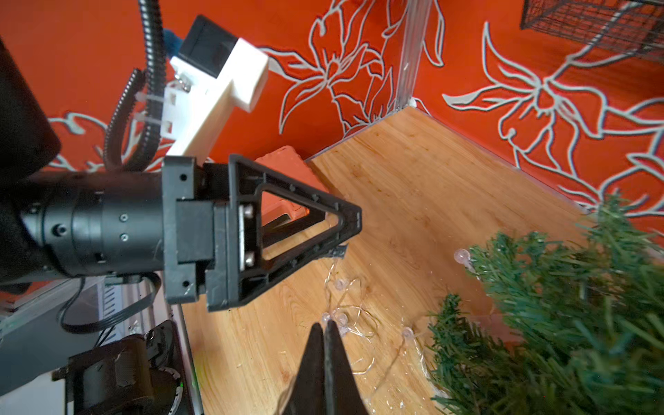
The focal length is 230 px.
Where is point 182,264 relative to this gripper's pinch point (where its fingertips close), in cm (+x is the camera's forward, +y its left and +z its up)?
(1.0, 6.5, 2.4)

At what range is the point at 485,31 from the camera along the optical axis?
1.550 feet

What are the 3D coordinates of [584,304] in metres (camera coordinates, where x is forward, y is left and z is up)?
(0.161, -0.180, -0.066)

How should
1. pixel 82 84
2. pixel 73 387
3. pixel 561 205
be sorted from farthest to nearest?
pixel 561 205, pixel 82 84, pixel 73 387

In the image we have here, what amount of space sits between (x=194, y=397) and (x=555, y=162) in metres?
0.756

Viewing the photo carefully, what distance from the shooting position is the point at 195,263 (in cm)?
10.8

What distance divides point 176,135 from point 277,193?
0.074 m

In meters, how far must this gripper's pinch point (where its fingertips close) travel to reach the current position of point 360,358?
0.305

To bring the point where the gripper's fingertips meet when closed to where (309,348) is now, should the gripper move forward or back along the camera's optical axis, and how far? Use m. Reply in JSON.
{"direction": "back", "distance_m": 0.017}

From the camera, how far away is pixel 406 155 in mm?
574

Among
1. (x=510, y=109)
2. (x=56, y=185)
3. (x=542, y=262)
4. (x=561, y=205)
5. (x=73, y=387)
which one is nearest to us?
(x=56, y=185)

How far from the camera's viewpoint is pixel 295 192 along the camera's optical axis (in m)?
0.129

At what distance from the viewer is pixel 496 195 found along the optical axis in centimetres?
48.1

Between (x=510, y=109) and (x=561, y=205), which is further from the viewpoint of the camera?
(x=510, y=109)

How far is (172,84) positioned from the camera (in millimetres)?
140

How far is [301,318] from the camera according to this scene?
385mm

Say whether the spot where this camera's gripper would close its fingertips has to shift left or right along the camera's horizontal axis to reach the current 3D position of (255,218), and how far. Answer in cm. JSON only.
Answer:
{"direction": "left", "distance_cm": 3.5}

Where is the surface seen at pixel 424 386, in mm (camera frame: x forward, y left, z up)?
(319, -137, -236)

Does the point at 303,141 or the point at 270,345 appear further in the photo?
the point at 303,141

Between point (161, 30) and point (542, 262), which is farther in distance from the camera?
point (542, 262)

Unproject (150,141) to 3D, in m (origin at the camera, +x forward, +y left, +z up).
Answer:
(0.137, 0.102, 0.034)

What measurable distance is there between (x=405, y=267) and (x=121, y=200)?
0.402m

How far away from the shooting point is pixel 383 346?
351mm

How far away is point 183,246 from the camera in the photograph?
105 millimetres

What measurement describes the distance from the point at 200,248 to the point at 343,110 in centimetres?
59.6

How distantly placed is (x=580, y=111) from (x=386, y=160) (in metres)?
0.344

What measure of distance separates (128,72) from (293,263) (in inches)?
16.51
